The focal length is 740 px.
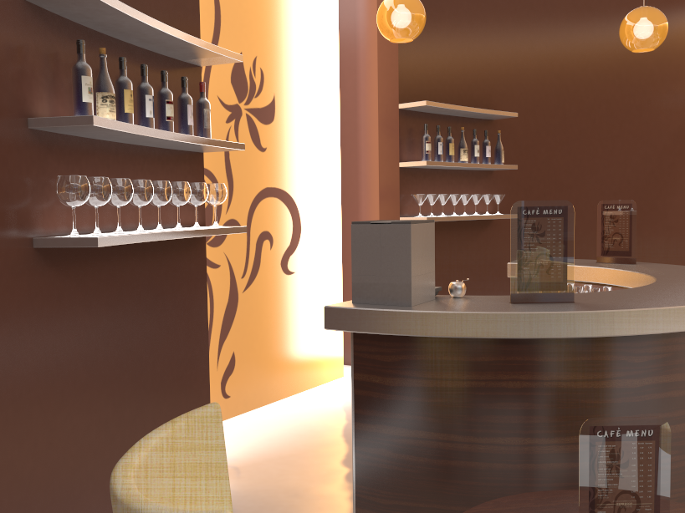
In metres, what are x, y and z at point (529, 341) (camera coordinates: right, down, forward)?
(0.71, 0.32, 2.84)

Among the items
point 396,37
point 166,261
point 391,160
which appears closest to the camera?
point 166,261

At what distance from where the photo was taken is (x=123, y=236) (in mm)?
2748

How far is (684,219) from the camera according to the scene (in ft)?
26.0

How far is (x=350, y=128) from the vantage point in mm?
6828

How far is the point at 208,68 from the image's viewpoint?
501 centimetres

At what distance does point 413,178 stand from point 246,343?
1841mm

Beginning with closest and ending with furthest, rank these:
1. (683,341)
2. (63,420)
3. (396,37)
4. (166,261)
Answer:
1. (63,420)
2. (683,341)
3. (166,261)
4. (396,37)

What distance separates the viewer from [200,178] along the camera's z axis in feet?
12.6

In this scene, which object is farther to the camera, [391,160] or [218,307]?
[391,160]

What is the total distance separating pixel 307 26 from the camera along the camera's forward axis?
5.95 m

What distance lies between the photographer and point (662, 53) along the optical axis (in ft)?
25.2

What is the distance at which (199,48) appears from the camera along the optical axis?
3398mm

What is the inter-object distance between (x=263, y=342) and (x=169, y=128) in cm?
259

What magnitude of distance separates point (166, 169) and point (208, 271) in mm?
1582

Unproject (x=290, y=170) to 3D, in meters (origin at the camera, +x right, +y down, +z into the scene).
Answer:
(-0.41, -0.68, 5.81)

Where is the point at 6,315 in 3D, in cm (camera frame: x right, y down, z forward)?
(-112, 20, 244)

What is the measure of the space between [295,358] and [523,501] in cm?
396

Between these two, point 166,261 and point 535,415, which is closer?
point 535,415

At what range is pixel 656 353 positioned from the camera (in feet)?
9.59

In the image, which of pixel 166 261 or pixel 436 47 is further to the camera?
pixel 436 47

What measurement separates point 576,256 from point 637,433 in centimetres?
585

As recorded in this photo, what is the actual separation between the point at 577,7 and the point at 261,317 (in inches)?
170
